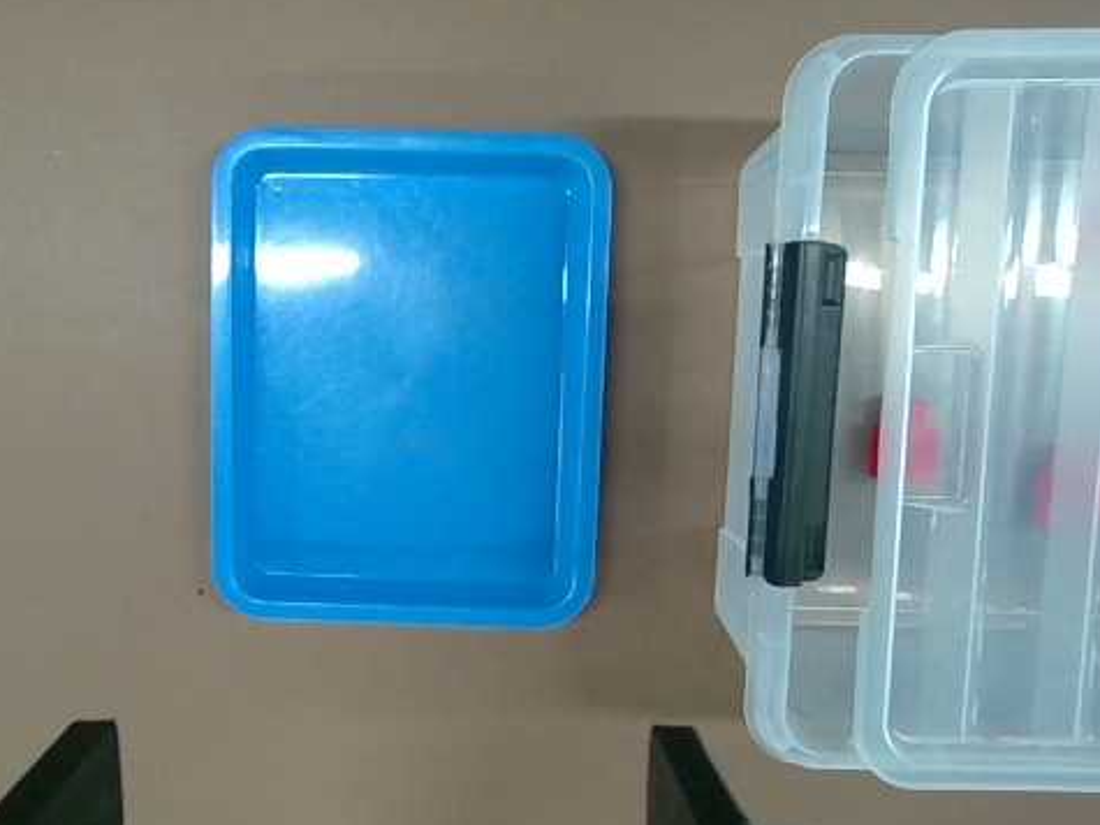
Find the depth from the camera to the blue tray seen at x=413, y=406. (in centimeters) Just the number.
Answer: 63.6
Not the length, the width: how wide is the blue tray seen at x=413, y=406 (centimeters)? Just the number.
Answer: 26.7
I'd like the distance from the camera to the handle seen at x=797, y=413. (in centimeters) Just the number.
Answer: 46.0
